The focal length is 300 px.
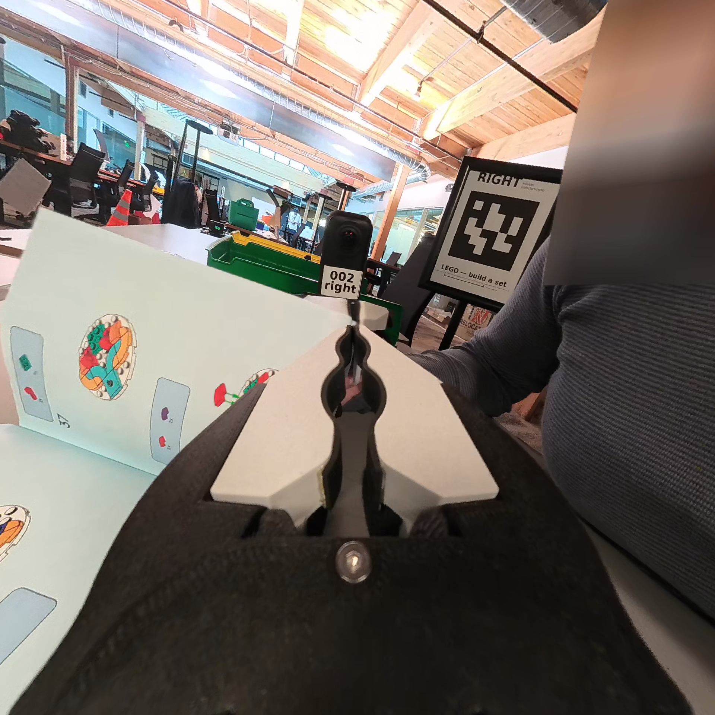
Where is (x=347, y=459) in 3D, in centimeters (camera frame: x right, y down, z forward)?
(-0.8, 8.3, 24.5)

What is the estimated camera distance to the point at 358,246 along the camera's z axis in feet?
0.952

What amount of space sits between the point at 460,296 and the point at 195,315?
69.9 centimetres

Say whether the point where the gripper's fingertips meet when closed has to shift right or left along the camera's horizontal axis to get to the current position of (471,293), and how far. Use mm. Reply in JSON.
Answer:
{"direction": "right", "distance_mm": 279}

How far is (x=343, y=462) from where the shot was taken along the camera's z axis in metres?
0.240

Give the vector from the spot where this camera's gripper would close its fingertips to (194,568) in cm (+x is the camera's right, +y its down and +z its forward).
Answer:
(-2.7, 5.0, -10.3)

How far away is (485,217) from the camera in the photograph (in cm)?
69.9

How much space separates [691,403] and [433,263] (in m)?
0.639

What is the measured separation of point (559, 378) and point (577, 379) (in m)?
0.032

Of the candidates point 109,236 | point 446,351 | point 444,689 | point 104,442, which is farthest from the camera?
point 446,351

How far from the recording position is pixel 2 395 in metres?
0.190

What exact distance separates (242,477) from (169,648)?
0.096ft

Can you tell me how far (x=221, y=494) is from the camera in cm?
6.4

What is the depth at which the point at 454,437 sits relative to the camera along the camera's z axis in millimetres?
78

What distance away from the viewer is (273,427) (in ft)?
0.262

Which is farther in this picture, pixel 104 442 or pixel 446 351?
pixel 446 351

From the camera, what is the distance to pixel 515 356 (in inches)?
15.12

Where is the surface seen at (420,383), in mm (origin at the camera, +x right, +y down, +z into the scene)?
(20, 8, 96)

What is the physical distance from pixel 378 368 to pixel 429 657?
7.2 centimetres

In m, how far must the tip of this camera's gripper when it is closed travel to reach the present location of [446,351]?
0.302

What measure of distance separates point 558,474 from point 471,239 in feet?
1.945

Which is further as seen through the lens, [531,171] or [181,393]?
[531,171]

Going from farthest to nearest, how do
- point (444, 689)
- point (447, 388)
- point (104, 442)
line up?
point (104, 442) → point (447, 388) → point (444, 689)

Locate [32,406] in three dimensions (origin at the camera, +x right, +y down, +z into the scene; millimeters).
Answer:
(-176, 27, 162)

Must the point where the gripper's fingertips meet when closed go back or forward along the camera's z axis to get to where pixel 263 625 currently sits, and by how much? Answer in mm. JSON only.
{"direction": "back", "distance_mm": 109}

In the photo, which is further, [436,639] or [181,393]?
[181,393]

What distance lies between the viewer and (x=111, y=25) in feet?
13.845
